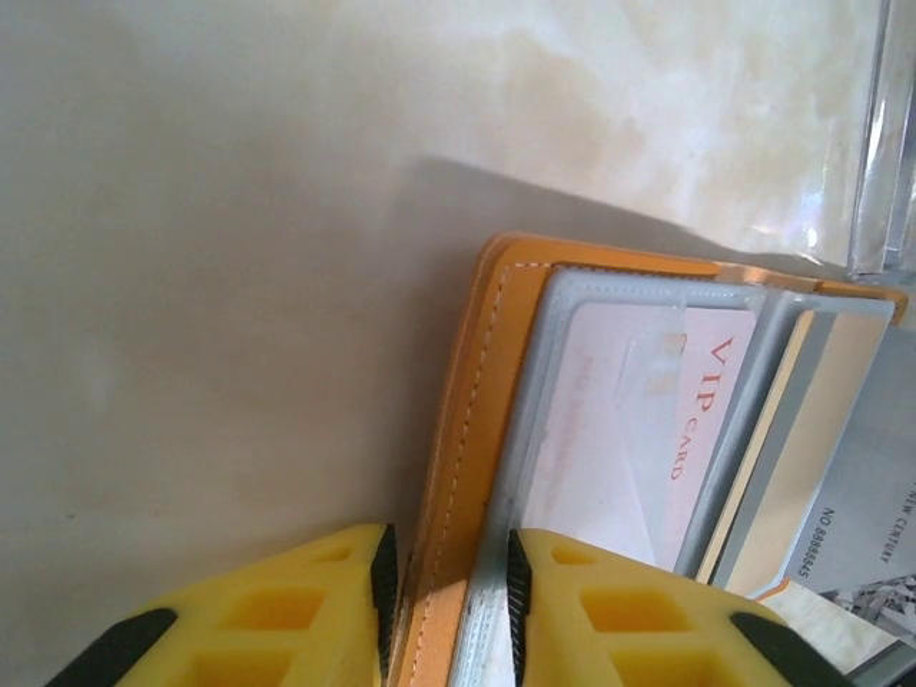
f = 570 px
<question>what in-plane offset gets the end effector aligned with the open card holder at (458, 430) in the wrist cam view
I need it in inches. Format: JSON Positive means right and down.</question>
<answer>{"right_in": 0.0, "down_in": -1.0}</answer>
